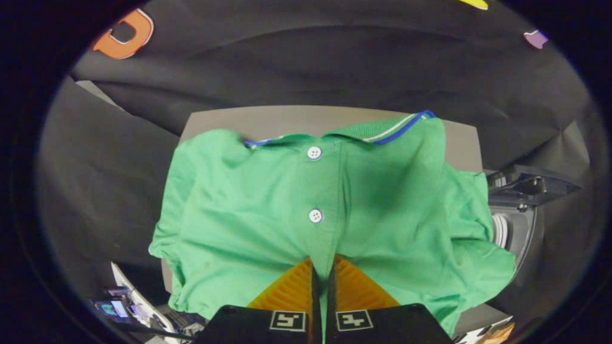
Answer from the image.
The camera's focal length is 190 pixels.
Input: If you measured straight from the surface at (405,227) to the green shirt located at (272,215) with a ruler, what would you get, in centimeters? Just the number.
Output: 11
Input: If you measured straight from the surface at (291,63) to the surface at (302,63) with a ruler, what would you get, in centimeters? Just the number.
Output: 3
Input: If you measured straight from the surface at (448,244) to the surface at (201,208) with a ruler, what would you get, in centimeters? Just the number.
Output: 23
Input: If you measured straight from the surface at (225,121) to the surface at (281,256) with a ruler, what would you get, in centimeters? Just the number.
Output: 19
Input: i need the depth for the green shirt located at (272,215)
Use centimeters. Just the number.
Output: 16
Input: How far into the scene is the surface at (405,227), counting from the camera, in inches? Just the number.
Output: 5
